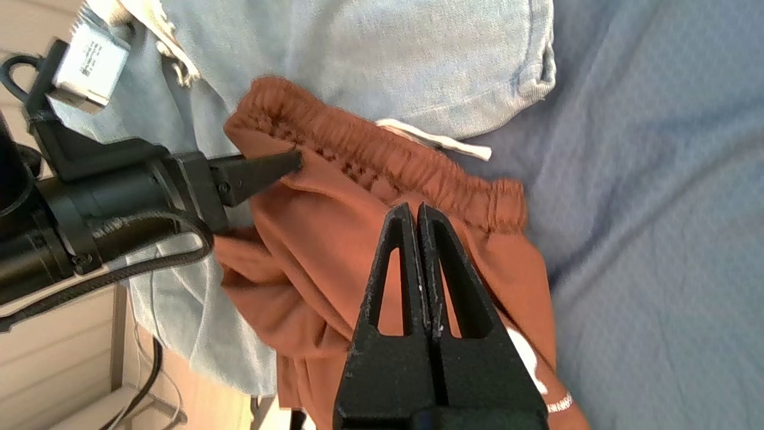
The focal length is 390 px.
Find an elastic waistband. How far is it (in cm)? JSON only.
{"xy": [486, 203], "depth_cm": 26.1}
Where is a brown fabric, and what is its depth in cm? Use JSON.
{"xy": [295, 261], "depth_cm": 27.5}
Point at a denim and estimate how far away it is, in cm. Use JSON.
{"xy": [439, 64], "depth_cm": 30.0}
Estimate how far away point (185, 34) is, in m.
0.319
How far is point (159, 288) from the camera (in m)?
0.404
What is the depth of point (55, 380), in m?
1.262
